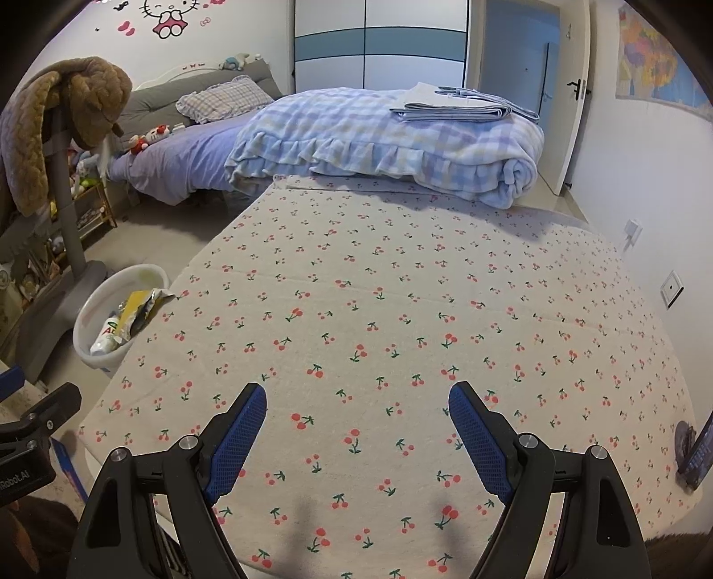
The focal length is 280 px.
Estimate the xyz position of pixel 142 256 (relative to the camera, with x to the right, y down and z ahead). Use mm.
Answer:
(-914, -243, 880)

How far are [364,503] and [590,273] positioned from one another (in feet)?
1.543

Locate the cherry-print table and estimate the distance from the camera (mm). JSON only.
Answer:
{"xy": [401, 312], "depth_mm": 273}

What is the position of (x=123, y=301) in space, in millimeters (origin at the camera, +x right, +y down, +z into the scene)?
(-398, -20, 339)

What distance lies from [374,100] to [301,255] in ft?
1.300

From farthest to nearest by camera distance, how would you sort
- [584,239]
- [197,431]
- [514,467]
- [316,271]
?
1. [584,239]
2. [316,271]
3. [197,431]
4. [514,467]

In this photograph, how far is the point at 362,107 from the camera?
1.439 ft

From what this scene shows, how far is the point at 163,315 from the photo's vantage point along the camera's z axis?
0.260 m

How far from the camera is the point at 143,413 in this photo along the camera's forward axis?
18.0cm

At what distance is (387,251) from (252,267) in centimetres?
17.1

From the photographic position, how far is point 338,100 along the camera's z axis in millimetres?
472

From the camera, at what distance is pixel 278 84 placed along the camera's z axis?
1.889 metres

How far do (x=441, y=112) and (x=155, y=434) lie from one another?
58.9cm

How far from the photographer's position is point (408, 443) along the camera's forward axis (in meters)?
0.184

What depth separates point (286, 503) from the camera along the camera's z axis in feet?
0.493

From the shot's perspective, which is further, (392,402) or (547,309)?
(547,309)

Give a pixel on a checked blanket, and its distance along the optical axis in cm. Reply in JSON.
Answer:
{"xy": [392, 143], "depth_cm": 40.6}

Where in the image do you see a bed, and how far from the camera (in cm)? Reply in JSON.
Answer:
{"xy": [187, 165], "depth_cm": 74.2}

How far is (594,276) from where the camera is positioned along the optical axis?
0.333 m

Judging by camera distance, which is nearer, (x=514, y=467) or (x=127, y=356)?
(x=514, y=467)
